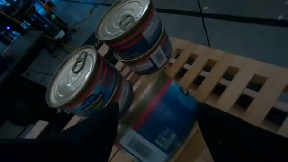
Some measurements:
| the spot at column 11, row 9 distance from viewpoint | 2.71 m |
| the spot at column 190, row 19 distance from viewpoint | 1.59 m |
| the slats near column 234, row 85 / the spot at column 105, row 30 distance | 0.17 m |
| the slats near column 234, row 85 distance from lens | 0.16 m |
| camera range to the spot at column 262, row 73 | 0.15 m |
| shallower of the spot at column 105, row 30 and the spot at column 83, row 14 | the spot at column 105, row 30 |
| dist the spot at column 92, row 33 to the spot at column 2, row 134 | 2.24 m |
